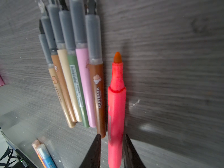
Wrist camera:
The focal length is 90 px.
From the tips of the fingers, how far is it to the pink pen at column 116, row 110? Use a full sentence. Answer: The Euclidean distance from the gripper fingertips to the pink pen at column 116, row 110 is 1.4 inches.
